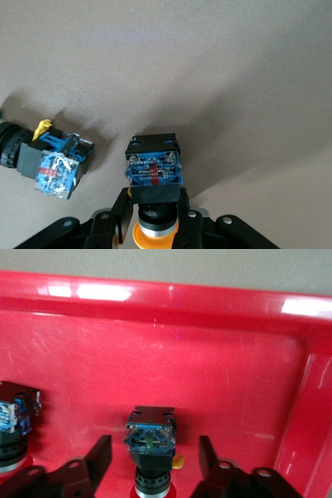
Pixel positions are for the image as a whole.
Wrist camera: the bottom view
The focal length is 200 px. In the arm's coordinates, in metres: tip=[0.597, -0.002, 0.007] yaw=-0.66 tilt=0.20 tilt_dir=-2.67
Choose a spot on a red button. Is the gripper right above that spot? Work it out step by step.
Red button: pixel (150, 443)
Spot straight below the gripper: (154, 451)
Gap right in the picture ≈ 0.000 m
Gap up in the picture ≈ 0.020 m
Picture right, in the arm's axes = (cos(yaw), sin(yaw)) = (cos(-0.66), sin(-0.66)) = (0.790, -0.613)
Picture up, in the arm's axes = (-sin(yaw), cos(yaw)) = (0.613, 0.790)
Move = gap right × picture right + gap up × picture up = 0.000 × (0.790, -0.613) + 0.020 × (0.613, 0.790) = (0.012, 0.016) m
Goal = tip + move = (0.597, -0.002) + (0.012, 0.016) = (0.609, 0.014) m
Distance to move = √(0.012² + 0.016²) = 0.02000 m
Lined up (within 0.02 m)? 0.02000 ≥ 0.02, so no
